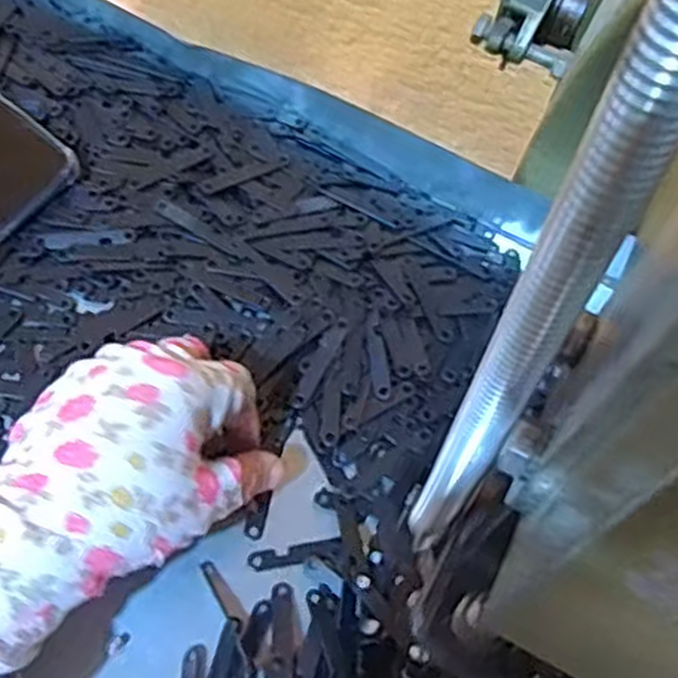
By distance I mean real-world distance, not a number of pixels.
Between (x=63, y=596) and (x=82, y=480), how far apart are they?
3.9cm

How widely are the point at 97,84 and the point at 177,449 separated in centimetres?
26.5

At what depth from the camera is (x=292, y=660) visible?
35.8cm

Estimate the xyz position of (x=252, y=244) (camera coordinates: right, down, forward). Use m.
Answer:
(-0.047, -0.050, 0.451)

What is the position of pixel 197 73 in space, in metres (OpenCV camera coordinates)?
(-0.086, -0.158, 0.505)

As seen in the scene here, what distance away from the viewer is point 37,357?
1.348 ft

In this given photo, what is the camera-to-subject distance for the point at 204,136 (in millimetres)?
478

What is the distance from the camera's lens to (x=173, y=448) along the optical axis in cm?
31.2

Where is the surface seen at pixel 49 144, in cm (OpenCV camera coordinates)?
(-15.3, -10.2, 44.2)

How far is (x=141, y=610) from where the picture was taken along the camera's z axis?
0.36 m

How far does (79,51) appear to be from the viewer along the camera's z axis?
1.625ft

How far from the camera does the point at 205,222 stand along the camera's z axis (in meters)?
0.46

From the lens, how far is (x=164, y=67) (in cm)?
50.0

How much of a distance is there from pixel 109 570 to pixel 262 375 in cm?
14.3

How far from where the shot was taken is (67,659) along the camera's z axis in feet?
1.15
